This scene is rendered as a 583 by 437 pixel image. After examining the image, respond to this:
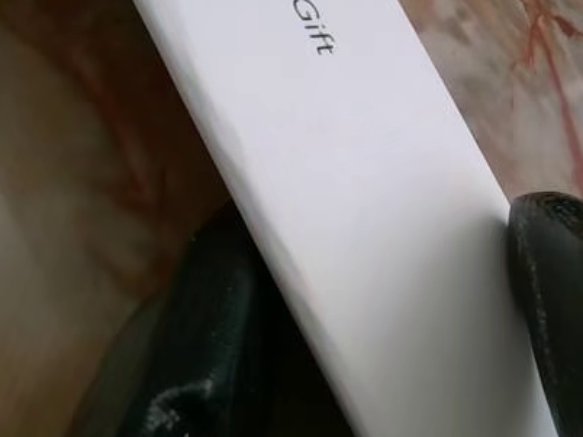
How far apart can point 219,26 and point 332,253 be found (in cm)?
3.8

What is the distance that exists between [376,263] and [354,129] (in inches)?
0.97

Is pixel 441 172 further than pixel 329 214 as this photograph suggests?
Yes

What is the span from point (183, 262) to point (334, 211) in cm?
2.2

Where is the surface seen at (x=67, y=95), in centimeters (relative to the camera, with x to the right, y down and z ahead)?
(-3.7, -2.0, 9.9)

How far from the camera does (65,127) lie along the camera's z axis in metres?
0.10

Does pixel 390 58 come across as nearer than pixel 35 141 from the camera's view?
No

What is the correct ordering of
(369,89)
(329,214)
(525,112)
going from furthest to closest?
(525,112) → (369,89) → (329,214)

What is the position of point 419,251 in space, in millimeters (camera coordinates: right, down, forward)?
(20, 5, 93)

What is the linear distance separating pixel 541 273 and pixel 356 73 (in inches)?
1.89

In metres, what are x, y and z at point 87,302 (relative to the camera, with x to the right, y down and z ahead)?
(-0.029, 0.012, 0.088)

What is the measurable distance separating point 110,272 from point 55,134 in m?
0.02

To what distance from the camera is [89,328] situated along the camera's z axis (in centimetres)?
8.7

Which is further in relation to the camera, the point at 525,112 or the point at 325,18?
the point at 525,112

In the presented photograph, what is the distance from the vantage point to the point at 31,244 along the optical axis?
0.286 ft

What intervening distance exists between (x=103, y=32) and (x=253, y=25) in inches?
1.23

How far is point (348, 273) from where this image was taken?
0.269 ft

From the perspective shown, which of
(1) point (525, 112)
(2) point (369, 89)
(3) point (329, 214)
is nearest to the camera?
(3) point (329, 214)

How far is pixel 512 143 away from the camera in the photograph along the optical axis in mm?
199

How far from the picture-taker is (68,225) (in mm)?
91

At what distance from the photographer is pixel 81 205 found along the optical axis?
0.09 metres

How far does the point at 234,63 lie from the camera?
3.45 inches

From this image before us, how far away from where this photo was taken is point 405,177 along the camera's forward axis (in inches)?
3.95
